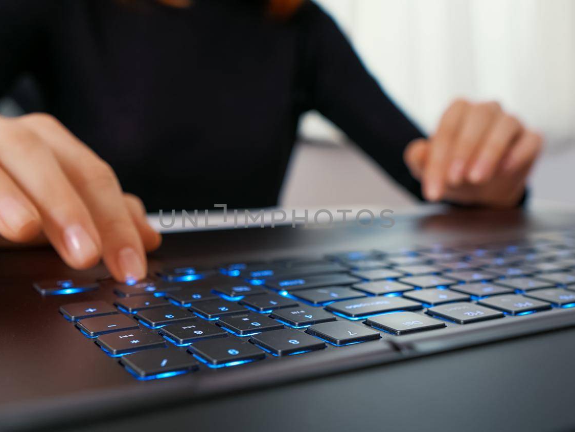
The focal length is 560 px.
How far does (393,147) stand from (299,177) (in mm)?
662

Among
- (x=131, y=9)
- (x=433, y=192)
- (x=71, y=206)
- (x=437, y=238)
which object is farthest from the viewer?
(x=131, y=9)

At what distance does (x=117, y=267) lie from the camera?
12.0 inches

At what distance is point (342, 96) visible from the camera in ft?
3.35

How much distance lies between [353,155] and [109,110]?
928 millimetres

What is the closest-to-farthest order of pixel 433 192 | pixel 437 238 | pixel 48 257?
pixel 48 257 → pixel 437 238 → pixel 433 192

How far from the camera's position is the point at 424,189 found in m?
0.64

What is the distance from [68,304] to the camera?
0.78ft

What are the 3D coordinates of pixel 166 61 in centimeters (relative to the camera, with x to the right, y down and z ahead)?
(-19, -25, 90)

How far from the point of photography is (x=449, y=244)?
0.44 m

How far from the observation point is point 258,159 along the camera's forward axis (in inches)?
37.6

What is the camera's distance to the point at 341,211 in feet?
2.41

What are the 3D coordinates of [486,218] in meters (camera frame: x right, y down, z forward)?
(0.22, 0.00, 0.63)

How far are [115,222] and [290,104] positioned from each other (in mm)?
699

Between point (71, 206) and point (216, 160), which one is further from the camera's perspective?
point (216, 160)

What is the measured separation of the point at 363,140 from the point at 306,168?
1.90 feet

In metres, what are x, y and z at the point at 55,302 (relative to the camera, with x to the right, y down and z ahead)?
(-0.10, 0.04, 0.25)

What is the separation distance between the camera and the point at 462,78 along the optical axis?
1650 mm

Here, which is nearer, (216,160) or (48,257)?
(48,257)

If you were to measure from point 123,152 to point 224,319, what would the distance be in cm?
67

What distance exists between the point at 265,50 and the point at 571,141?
4.41 ft

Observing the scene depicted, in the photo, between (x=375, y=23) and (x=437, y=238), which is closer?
(x=437, y=238)

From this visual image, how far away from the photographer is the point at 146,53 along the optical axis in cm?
88
